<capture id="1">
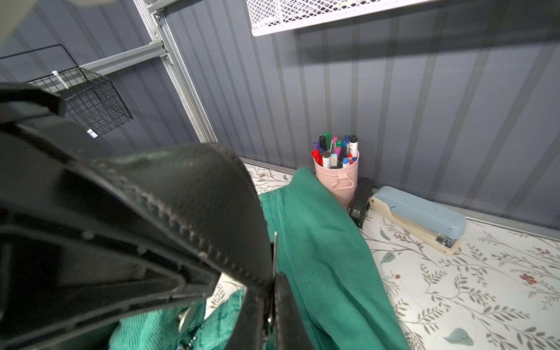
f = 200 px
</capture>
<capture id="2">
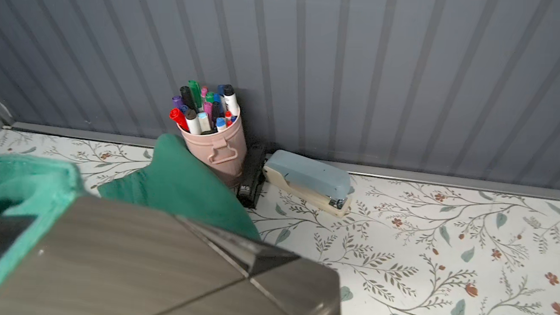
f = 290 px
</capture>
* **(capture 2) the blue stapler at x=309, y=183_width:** 67 mm
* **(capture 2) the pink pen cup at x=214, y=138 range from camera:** 409 mm
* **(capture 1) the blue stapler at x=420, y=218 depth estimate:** 345 mm
